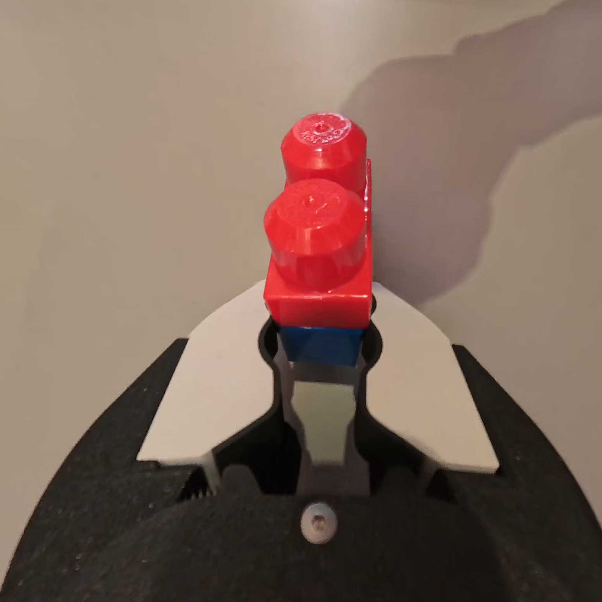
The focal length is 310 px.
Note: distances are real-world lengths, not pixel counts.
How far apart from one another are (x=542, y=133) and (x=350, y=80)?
0.412ft

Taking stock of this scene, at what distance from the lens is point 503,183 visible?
0.18 meters

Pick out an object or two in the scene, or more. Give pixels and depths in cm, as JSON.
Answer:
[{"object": "grey table", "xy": [112, 178], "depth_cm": 20.0}, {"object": "red two-stud block", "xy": [318, 259], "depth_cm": 7.7}, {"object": "blue block", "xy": [320, 347], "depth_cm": 11.3}]

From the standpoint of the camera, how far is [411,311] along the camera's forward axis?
10.5 cm

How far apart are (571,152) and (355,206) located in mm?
195

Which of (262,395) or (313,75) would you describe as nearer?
(262,395)

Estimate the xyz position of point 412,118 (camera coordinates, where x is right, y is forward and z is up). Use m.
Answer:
(0.072, 0.196, 0.115)

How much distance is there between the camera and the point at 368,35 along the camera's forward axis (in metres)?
0.22

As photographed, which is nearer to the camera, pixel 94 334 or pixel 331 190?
pixel 331 190

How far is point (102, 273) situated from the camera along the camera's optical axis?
0.18 metres

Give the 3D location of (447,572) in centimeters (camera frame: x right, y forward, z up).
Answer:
(2.1, 4.2, -3.9)

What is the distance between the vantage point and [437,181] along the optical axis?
0.18 metres

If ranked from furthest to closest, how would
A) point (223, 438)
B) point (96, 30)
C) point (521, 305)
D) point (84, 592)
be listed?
point (96, 30) > point (521, 305) > point (223, 438) > point (84, 592)

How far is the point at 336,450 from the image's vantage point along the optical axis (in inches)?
5.90

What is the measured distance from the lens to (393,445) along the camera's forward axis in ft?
0.21

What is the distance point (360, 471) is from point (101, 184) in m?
0.22

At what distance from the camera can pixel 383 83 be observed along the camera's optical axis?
205 millimetres

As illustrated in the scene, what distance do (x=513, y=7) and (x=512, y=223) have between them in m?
0.17
